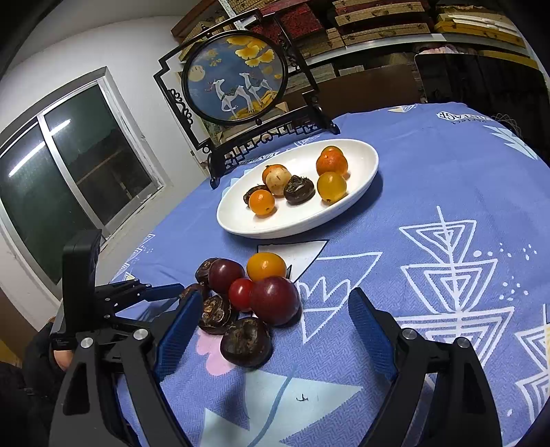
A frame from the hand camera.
Operator: gripper aperture needed for the small orange fruit seen at (262,200)? Answer in cm. Roughly is fine.
Robot: 4 cm
Operator: Let me know the depth of the chestnut seen at (245,345). Answer in cm. Roughly is fine.
Robot: 14 cm
Operator: What depth does the camera see the small orange fruit seen at (262,200) at? Answer in cm. Roughly is fine.
Robot: 29 cm
Operator: Tell me the distance between the chestnut seen at (245,345) and the small orange fruit seen at (262,200). Answer in cm. Roughly is fine.
Robot: 20 cm
Operator: Which has more distance from the camera: the small red tomato seen at (239,291) or the white plate?
Robot: the white plate
Operator: How far would I have to move to get from the white plate seen at (235,218) to the small red tomato seen at (239,291) in a straight line? Answer in cm. Roughly is fine.
Robot: 16 cm
